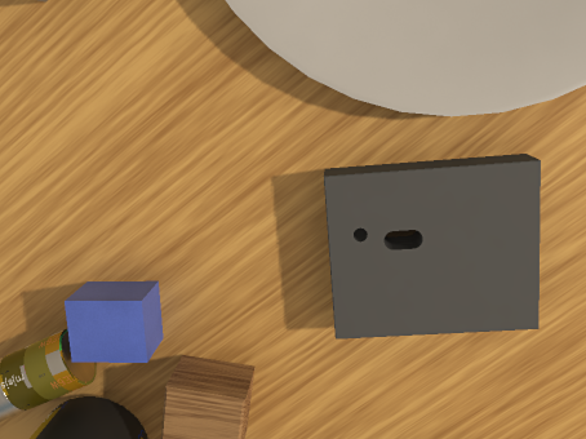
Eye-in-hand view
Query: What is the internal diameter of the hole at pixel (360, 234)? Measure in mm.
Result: 7 mm
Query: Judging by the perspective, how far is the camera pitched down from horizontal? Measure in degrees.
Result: 77°
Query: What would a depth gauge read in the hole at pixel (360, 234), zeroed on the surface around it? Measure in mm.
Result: 8 mm
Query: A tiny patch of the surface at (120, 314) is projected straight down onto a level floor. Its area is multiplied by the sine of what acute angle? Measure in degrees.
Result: 90°
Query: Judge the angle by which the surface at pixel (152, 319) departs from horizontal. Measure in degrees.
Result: 90°
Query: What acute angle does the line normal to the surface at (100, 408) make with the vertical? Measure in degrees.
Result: 90°
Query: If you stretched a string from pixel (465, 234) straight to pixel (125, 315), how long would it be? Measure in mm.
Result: 174 mm
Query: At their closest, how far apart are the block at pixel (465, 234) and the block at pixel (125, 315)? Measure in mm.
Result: 96 mm
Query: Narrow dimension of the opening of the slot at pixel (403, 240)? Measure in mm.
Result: 10 mm
